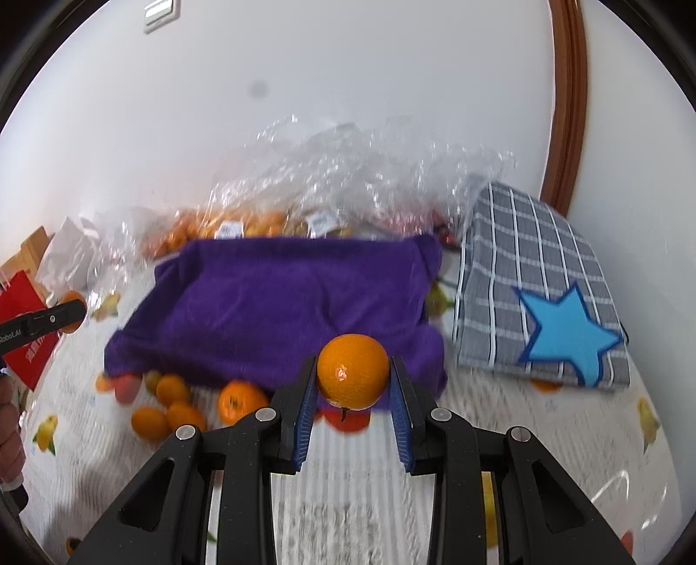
The smaller orange width? Round it.
0.03 metres
Where along the depth axis is the smaller orange, counting from the camera? Round it.
0.10 metres
